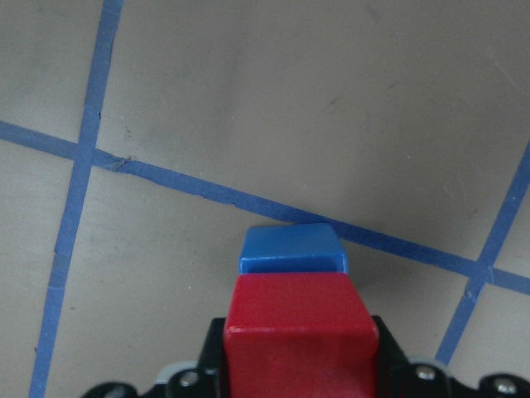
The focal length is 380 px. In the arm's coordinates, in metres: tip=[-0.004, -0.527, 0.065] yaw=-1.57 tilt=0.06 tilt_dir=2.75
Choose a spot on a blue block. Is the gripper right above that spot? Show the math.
Blue block: pixel (304, 248)
Where the gripper would land: (295, 340)
Error right in the image ≈ 0.006 m
Error up in the image ≈ 0.032 m
Image right, in the arm's axes = (cos(yaw), sin(yaw)) = (cos(-1.57), sin(-1.57)) = (0.001, -1.000)
Image up, in the arm's axes = (-sin(yaw), cos(yaw)) = (1.000, 0.001)
Move = error right · image right + error up · image up = 0.006 · (0.001, -1.000) + 0.032 · (1.000, 0.001) = (0.032, -0.006) m
Goal = tip + move = (-0.004, -0.527) + (0.032, -0.006) = (0.028, -0.533) m
Distance to move = √(0.032² + (-0.006)²) = 0.033 m
Lined up (within 0.02 m)? 0.033 ≥ 0.02, so no
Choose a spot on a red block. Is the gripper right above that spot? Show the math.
Red block: pixel (302, 337)
Where the gripper would land: (295, 340)
Error right in the image ≈ 0.001 m
Error up in the image ≈ 0.018 m
Image right, in the arm's axes = (cos(yaw), sin(yaw)) = (cos(-1.57), sin(-1.57)) = (0.001, -1.000)
Image up, in the arm's axes = (-sin(yaw), cos(yaw)) = (1.000, 0.001)
Move = error right · image right + error up · image up = 0.001 · (0.001, -1.000) + 0.018 · (1.000, 0.001) = (0.018, -0.001) m
Goal = tip + move = (-0.004, -0.527) + (0.018, -0.001) = (0.014, -0.528) m
Distance to move = √(0.018² + (-0.001)²) = 0.018 m
Lined up (within 0.02 m)? 0.018 < 0.02, so yes
